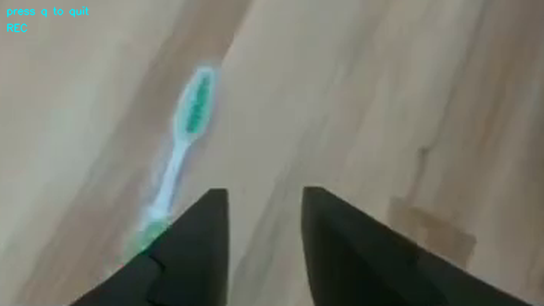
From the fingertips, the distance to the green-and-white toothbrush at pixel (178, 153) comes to 10 centimetres.
